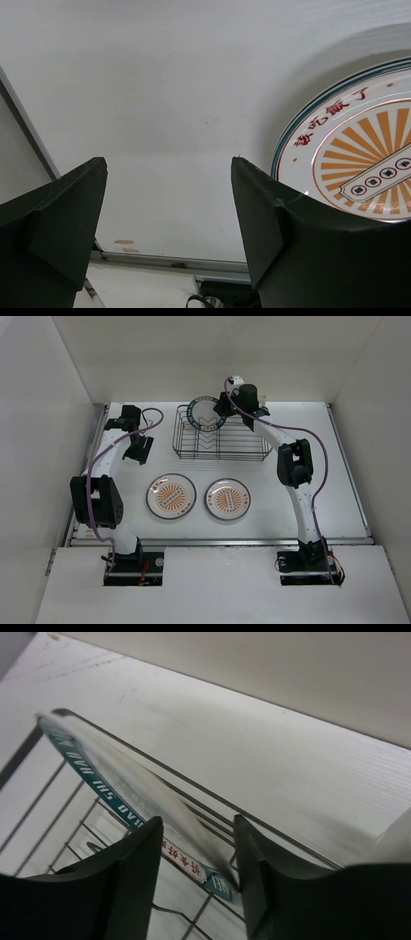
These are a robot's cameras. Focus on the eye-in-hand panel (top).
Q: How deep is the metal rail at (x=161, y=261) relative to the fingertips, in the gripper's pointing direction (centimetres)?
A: 4.0
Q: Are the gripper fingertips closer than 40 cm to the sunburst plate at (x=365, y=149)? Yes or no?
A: Yes.
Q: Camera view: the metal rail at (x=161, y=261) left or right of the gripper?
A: left
